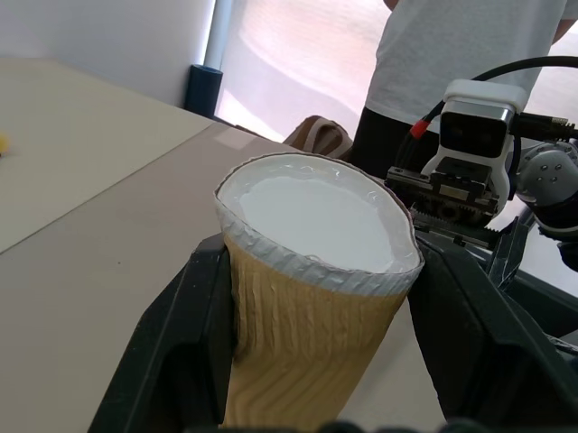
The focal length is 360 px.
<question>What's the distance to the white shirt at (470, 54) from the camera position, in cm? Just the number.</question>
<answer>84.0</answer>
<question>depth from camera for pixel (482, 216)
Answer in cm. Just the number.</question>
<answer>24.1</answer>
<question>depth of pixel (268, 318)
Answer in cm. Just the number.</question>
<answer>7.2</answer>
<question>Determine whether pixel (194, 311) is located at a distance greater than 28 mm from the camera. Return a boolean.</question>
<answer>true</answer>
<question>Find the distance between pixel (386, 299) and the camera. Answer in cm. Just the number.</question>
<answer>7.3</answer>
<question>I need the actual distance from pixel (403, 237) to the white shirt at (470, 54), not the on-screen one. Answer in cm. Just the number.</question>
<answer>94.3</answer>
